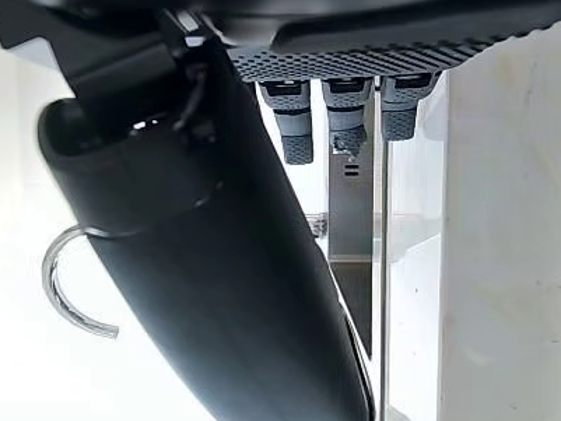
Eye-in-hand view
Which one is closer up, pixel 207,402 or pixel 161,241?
Pixel 161,241.

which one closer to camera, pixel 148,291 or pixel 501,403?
Pixel 148,291.

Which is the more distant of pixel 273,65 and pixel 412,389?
Pixel 412,389.

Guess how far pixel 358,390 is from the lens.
0.096m.

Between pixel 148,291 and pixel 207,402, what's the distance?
0.030m.

